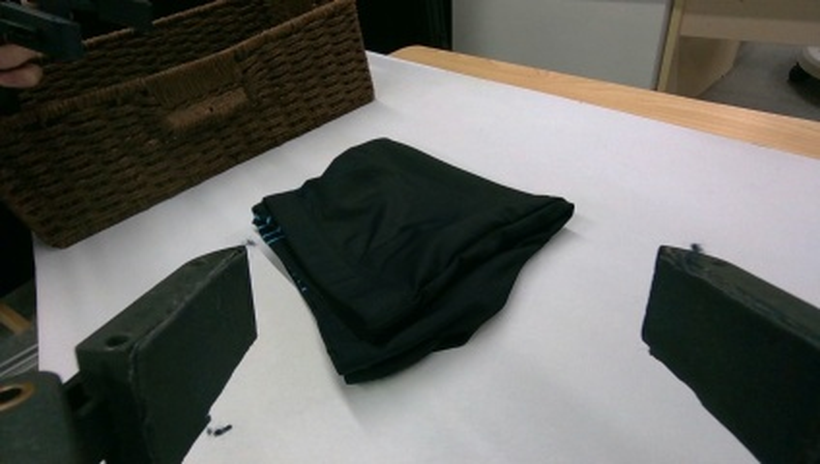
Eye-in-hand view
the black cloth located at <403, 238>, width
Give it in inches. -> 6.6
